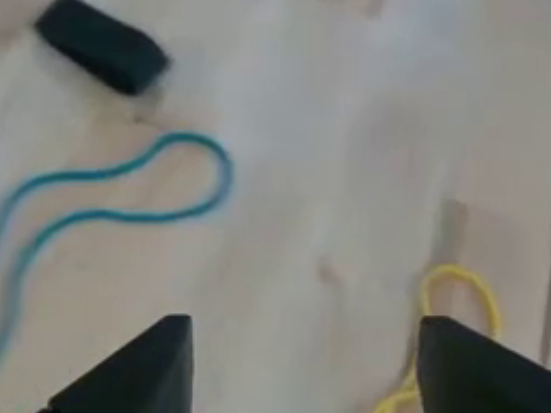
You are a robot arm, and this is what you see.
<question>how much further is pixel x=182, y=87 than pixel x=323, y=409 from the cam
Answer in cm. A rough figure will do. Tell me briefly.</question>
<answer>Around 6 cm deeper.</answer>
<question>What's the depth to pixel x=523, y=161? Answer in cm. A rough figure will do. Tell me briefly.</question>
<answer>That's 28 cm.</answer>
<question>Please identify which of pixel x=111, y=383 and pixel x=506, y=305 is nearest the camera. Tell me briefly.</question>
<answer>Pixel x=111, y=383, by the look of it.</answer>
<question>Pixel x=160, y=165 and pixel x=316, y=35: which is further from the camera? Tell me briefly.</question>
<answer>Probably pixel x=316, y=35.</answer>
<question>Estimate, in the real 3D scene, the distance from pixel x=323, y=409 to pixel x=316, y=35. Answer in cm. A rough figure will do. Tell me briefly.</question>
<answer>Around 16 cm.</answer>
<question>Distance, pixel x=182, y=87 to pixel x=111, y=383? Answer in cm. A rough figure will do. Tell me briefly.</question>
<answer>I get 21 cm.</answer>
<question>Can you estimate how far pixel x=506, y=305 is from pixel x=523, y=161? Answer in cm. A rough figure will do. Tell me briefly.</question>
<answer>7 cm</answer>
